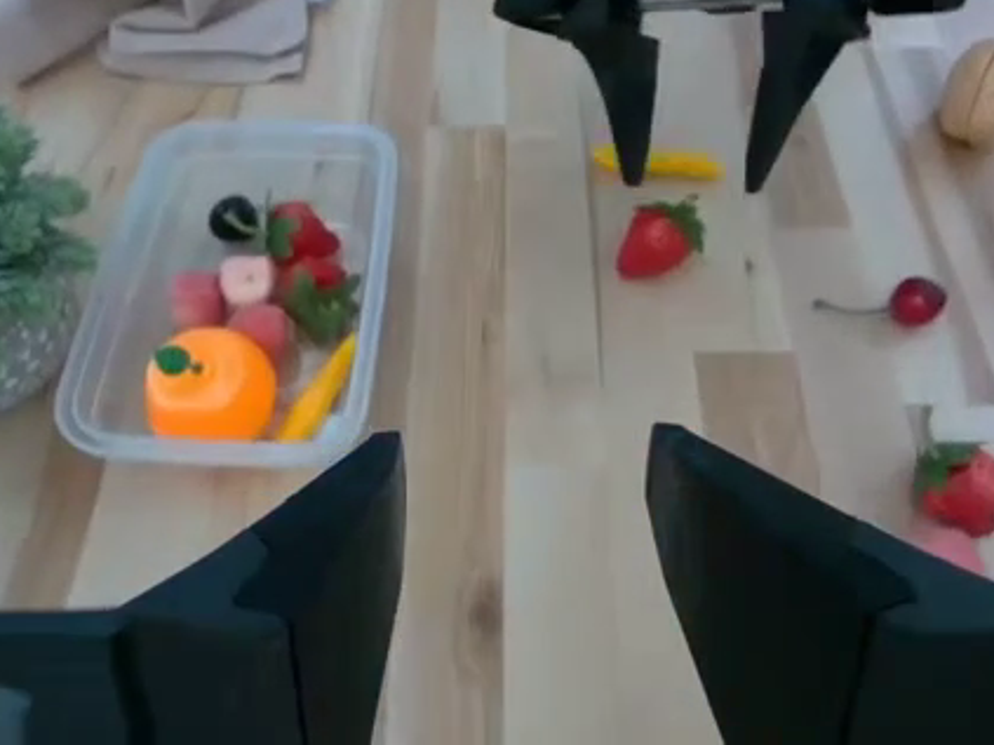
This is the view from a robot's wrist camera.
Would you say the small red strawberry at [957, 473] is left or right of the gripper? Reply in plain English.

For alignment with the small red strawberry at [957, 473], the direction of travel is right.

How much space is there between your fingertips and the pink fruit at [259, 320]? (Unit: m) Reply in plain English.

The pink fruit at [259, 320] sits 0.251 m from the gripper's fingertips.

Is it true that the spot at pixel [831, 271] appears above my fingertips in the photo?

Yes.

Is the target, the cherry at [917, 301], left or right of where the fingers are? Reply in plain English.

In this image, the cherry at [917, 301] sits on the gripper's right.

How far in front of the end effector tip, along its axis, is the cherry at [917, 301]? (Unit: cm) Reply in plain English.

In the pointing direction, the distance still to close between the jaws and the cherry at [917, 301] is 23.2 cm.

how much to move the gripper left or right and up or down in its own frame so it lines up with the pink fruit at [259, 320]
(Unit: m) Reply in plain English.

The alignment correction needed for the pink fruit at [259, 320] in gripper coordinates is 0.097 m left and 0.057 m down.

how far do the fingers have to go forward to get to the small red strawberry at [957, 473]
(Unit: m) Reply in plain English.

Ignoring sideways offset, the small red strawberry at [957, 473] is ahead of the fingertips along the gripper's pointing direction by 0.158 m.

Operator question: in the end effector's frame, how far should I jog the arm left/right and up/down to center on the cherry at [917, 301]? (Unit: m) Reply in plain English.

To center the cherry at [917, 301] on the tool axis, the gripper moves 0.201 m right and 0.050 m down.

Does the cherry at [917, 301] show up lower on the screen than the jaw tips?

No.

